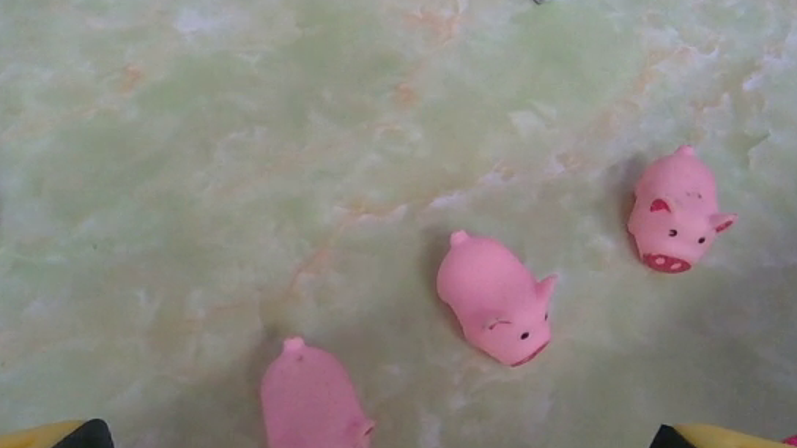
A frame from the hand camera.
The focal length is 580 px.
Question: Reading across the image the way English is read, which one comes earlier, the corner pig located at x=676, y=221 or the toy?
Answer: The toy.

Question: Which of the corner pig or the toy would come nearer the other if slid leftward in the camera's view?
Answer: The corner pig.

